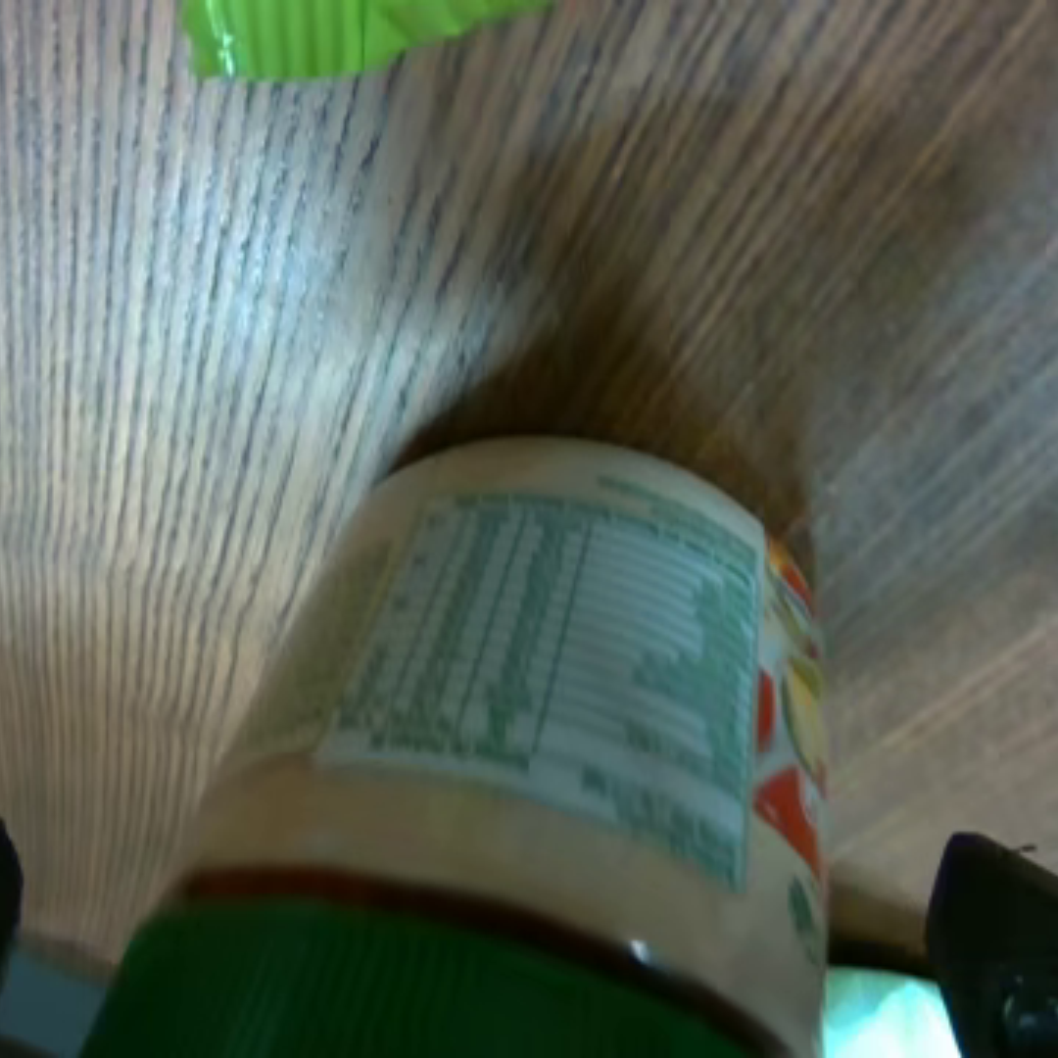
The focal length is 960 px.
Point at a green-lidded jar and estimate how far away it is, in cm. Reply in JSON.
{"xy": [498, 871], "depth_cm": 7.1}
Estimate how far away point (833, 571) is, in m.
0.122
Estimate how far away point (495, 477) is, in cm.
10.5
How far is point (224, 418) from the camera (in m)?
0.133
